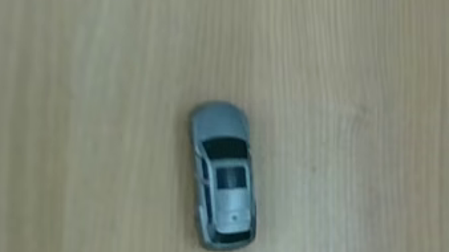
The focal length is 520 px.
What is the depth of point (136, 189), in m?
0.234
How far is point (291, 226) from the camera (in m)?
0.258
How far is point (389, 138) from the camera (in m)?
0.283
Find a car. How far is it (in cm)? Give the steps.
Position in the image: (219, 130)
Opposite edges: (218, 101), (229, 249)
Apparent size = sqrt((229 - 218)**2 + (249 - 101)**2) = 148 px
Real size ~ 6.8 cm
Distance = focal length * real size / apparent size = 520 * 6.8 / 148 = 23.9 cm
